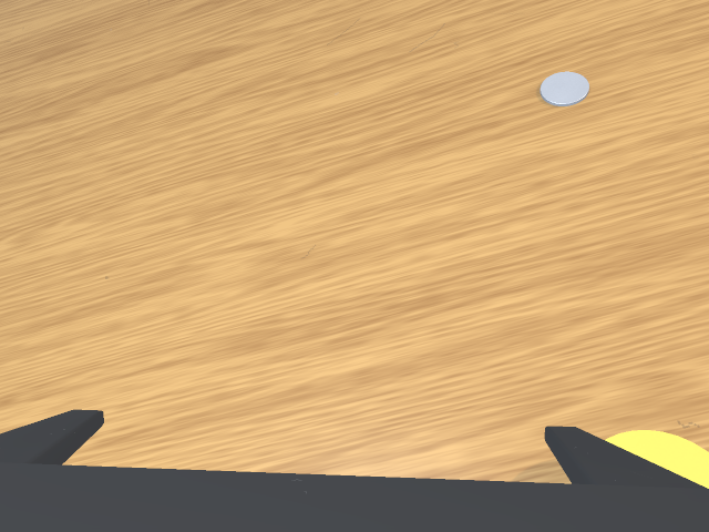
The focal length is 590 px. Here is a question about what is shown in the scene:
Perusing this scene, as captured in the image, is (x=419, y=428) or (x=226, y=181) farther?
(x=226, y=181)

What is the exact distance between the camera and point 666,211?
249 millimetres

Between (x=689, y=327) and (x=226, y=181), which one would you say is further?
(x=226, y=181)

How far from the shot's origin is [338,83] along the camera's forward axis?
1.127 ft

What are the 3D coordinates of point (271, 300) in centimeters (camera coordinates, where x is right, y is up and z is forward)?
(-3.8, -1.6, 27.2)

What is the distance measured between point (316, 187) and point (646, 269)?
0.517ft

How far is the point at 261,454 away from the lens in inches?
9.17

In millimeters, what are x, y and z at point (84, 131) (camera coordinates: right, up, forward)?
(-172, 86, 376)

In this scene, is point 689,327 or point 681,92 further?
point 681,92

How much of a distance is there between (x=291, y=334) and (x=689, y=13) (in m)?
0.26

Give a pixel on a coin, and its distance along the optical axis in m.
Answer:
(564, 89), 0.297 m

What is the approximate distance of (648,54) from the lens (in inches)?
11.77

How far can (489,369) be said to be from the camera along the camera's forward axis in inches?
9.05

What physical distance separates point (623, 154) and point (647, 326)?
0.09 meters

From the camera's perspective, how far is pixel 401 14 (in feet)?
1.20

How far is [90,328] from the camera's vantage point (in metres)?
0.29

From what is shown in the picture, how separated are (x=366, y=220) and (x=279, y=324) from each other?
65 millimetres

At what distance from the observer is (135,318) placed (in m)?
0.28
